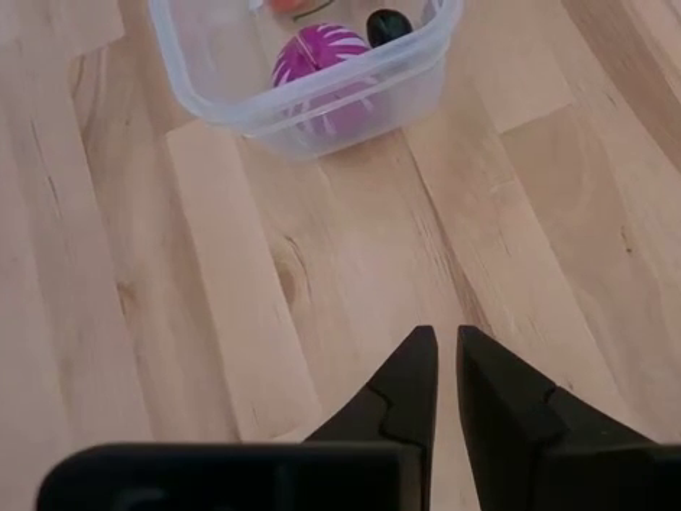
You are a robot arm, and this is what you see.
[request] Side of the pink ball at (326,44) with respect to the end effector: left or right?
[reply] left
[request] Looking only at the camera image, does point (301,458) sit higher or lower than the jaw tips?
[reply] Lower
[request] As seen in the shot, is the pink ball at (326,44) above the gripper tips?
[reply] Yes
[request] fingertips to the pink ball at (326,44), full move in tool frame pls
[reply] Left 2.0in; up 3.0in; forward 6.0in
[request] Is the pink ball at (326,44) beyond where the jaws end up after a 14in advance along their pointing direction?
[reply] No
